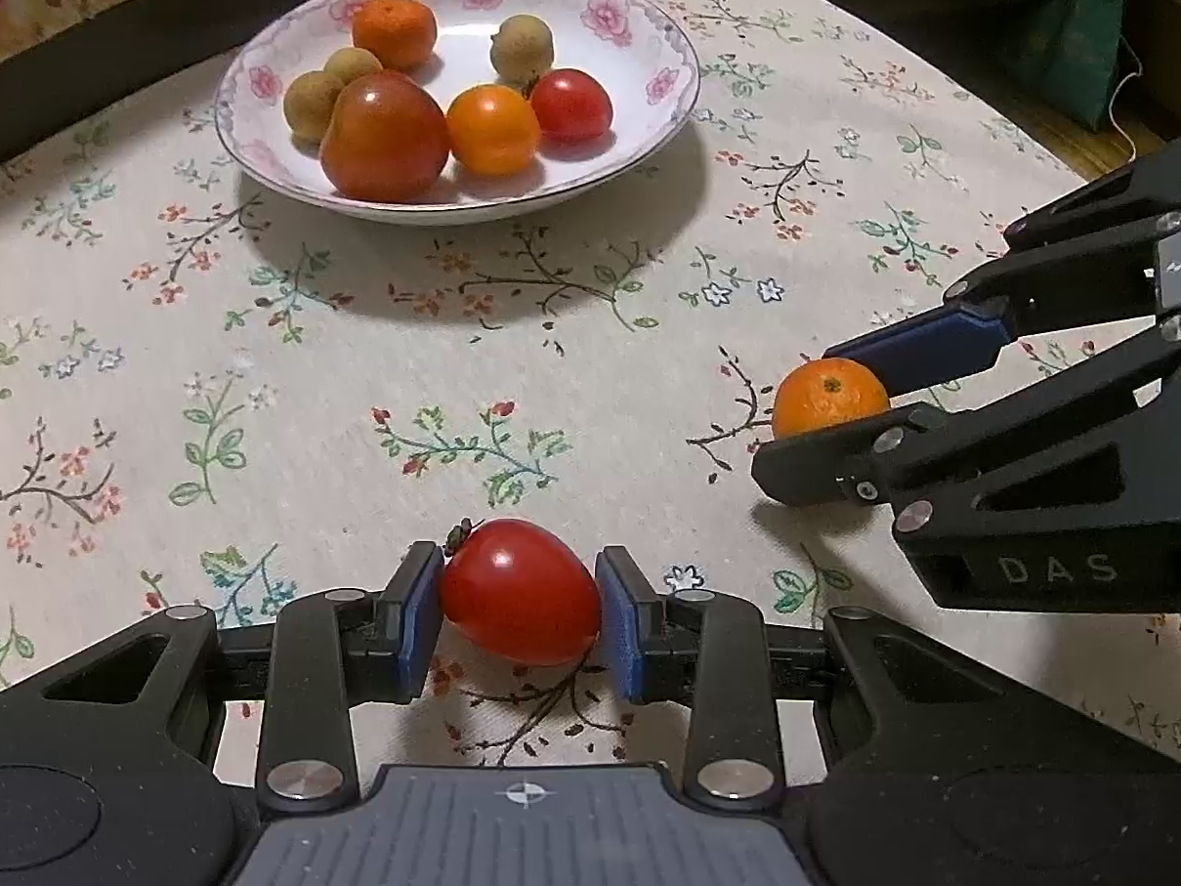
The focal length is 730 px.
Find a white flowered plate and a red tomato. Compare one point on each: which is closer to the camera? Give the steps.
White flowered plate: at (611, 31), depth ≈ 28.9 cm
Red tomato: at (518, 591), depth ≈ 13.6 cm
Comparison: 13.6 < 28.9
Closer: red tomato
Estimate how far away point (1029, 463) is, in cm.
9.4
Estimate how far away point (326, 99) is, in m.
0.248
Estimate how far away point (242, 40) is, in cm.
31.9
